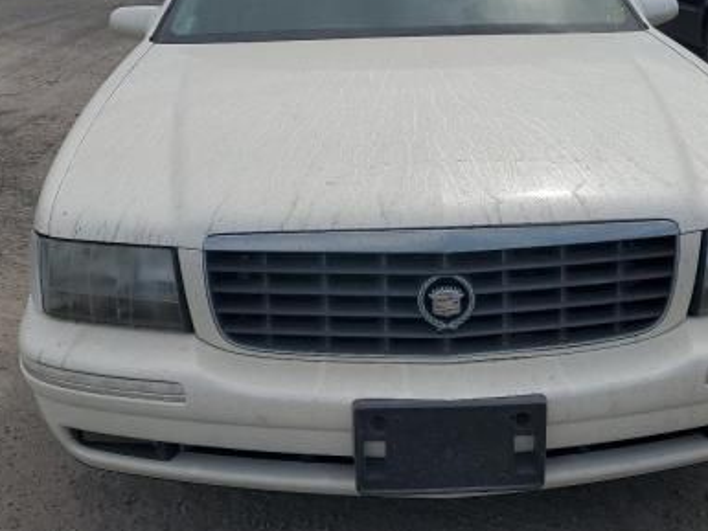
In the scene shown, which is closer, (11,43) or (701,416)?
(701,416)

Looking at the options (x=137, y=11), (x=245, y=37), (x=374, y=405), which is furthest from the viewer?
(x=137, y=11)

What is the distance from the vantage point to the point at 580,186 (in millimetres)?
2000

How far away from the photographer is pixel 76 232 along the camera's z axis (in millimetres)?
2105

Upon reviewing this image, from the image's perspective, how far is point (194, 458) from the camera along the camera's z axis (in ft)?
6.97

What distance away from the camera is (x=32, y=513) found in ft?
8.37

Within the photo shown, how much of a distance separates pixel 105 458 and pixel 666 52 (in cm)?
197

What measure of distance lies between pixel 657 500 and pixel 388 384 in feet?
3.14

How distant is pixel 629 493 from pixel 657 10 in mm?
1972

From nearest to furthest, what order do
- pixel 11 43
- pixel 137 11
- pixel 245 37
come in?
pixel 245 37 < pixel 137 11 < pixel 11 43

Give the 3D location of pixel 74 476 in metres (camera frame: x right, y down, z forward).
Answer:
(-0.75, 0.56, 2.70)

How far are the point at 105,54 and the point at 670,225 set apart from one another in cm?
967

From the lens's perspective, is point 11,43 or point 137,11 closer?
point 137,11

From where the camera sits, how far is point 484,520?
8.00 feet

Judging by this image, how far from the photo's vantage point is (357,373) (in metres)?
1.99

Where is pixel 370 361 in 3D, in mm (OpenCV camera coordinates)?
(34, 193, 2002)

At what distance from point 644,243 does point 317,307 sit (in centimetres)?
68

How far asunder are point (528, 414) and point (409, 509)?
67 centimetres

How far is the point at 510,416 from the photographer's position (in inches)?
75.8

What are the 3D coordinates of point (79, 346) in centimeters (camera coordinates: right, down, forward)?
(-58, 17, 211)

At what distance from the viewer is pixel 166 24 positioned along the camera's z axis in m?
3.31

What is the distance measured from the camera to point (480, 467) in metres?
1.96

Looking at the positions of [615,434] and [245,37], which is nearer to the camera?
[615,434]
